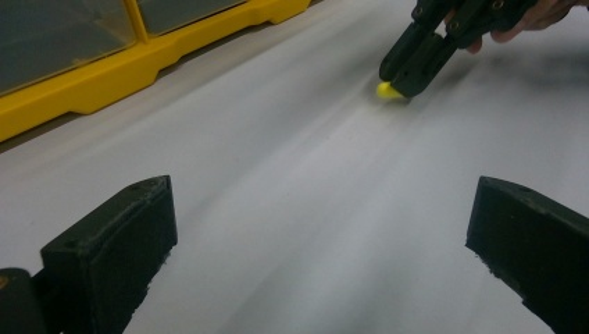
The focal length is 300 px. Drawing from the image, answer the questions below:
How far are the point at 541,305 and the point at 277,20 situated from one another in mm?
302

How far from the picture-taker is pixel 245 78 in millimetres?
238

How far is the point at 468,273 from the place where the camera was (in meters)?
0.140

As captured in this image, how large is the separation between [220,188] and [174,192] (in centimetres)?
2.5

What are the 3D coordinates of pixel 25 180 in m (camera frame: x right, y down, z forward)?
(-0.149, 0.007, 0.166)

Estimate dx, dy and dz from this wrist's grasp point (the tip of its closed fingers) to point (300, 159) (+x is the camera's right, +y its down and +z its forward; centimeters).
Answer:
(-0.6, -1.2, 7.1)

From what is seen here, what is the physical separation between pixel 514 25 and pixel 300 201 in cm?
15.9

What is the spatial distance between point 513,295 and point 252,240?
0.400 ft

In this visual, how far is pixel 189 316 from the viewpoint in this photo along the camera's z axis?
0.124m

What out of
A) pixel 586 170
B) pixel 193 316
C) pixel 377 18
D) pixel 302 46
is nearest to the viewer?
pixel 193 316

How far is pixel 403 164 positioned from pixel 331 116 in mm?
60

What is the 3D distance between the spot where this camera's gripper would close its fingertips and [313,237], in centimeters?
4.6

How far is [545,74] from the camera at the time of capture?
0.259 m

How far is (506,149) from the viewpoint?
0.645ft

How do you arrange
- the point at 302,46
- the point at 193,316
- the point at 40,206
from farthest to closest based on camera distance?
1. the point at 302,46
2. the point at 40,206
3. the point at 193,316

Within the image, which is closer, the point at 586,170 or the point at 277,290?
the point at 277,290

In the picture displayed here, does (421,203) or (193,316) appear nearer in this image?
(193,316)

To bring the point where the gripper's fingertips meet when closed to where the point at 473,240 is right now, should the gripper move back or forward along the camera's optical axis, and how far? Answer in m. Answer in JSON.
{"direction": "back", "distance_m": 0.033}

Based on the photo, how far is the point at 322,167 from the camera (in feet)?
0.593

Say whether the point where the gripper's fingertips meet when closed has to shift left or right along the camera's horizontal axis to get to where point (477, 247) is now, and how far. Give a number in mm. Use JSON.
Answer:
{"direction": "right", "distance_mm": 39}

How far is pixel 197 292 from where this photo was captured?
13.0cm

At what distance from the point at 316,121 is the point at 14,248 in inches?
6.89

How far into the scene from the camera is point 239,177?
173 mm

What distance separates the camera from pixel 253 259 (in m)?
0.141

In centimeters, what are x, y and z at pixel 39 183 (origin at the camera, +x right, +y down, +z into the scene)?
(-14.1, 0.9, 16.5)

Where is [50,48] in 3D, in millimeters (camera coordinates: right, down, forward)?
(-144, -70, 177)

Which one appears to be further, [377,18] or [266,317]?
[377,18]
